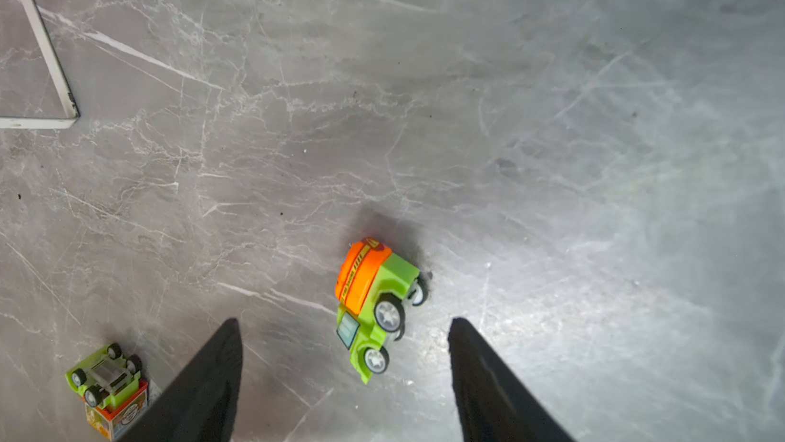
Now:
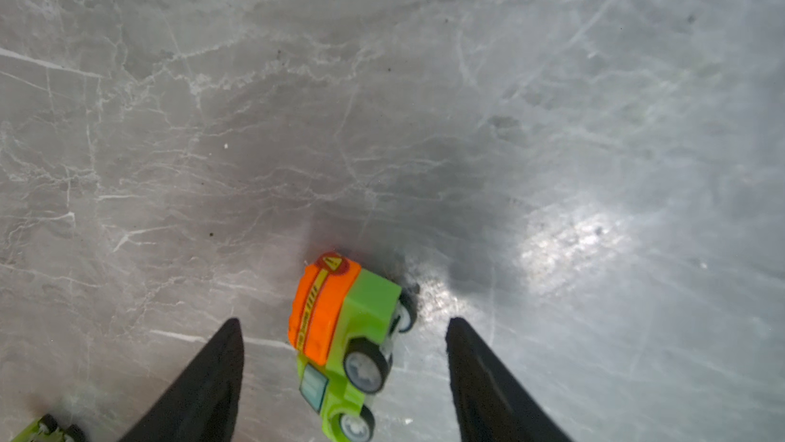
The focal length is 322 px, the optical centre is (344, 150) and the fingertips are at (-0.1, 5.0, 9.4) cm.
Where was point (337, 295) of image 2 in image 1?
[375, 263]
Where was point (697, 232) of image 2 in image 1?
[634, 260]
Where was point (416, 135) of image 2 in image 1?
[443, 163]
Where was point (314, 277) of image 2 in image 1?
[360, 248]
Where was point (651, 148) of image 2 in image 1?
[605, 196]
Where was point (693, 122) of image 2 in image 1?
[634, 183]
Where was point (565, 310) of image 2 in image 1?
[537, 305]
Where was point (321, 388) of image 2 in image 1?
[354, 330]
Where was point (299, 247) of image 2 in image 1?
[346, 233]
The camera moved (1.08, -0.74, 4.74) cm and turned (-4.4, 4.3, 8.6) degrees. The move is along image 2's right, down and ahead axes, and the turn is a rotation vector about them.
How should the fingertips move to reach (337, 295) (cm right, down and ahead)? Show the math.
Same point in image 1: (375, 263)
Lens distortion: small
Corrected for the turn = (375, 263) rotated by (4.4, -4.3, -8.6) degrees = (365, 231)
Disparity in y = 231 - 295 = -64 px
Pixels from centre = 231 - 150 = 81 px
Depth = (focal length × move down - pixels from centre × move ahead) / disparity = (322 × (-0.74) - 81 × 4.74) / (-64) = (-238.28 - 383.94) / (-64) = -622.22 / (-64) = 9.7 cm
Right of the camera ≈ -0.2 cm
Down from the camera ≈ 4.1 cm
Offset = (right, down, depth) - fingertips = (-0.2, 4.1, 9.7) - (-0.1, 5.0, 9.4) = (-0.1, -0.9, 0.3) cm
Is that point where the fingertips would close? maybe
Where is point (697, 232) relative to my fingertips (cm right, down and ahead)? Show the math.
Same point in image 1: (634, 260)
Lens distortion: small
Corrected for the turn = (634, 260) rotated by (4.4, -4.3, -8.6) degrees = (599, 188)
Disparity in x = 599 - 697 = -98 px
Pixels from centre = 599 - 344 = 255 px
Depth = (focal length × move right - pixels from centre × move ahead) / disparity = (322 × 1.08 - 255 × 4.74) / (-98) = (347.76 - 1208.7) / (-98) = -860.94 / (-98) = 8.8 cm
Right of the camera ≈ 9.7 cm
Down from the camera ≈ 2.1 cm
Offset = (right, down, depth) - fingertips = (9.7, 2.1, 8.8) - (-0.1, 5.0, 9.4) = (9.8, -2.9, -0.6) cm
Is that point where the fingertips would close? no
